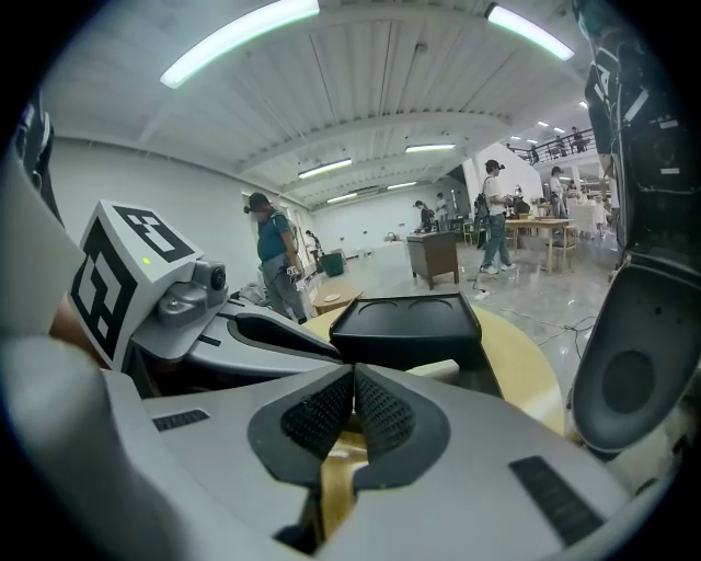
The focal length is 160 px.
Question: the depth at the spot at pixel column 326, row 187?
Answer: 188.2 inches

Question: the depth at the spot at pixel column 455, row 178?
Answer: 181.1 inches

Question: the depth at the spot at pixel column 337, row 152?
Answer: 125.2 inches

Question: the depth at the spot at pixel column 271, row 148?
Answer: 91.7 inches

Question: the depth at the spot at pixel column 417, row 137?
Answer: 115.2 inches

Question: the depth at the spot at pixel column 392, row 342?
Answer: 9.8 inches

